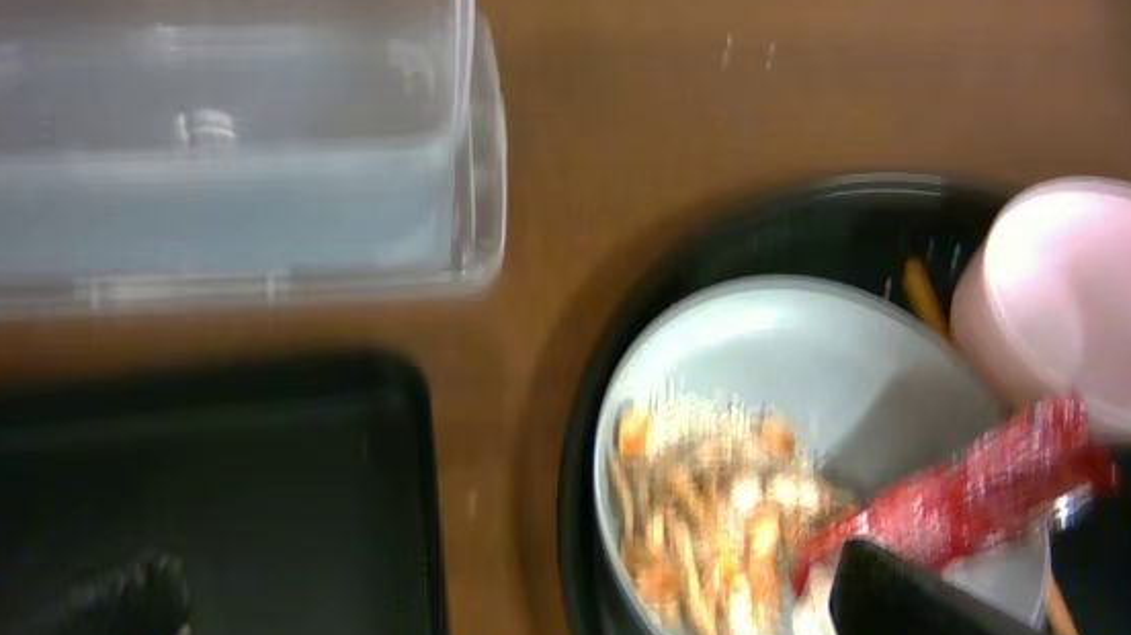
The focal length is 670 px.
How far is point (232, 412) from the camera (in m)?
0.30
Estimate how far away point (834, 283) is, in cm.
33.8
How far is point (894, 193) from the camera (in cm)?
34.4
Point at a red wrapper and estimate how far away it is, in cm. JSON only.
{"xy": [968, 504], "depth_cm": 26.3}
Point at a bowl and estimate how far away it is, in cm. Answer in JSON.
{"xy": [1058, 308], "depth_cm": 33.4}
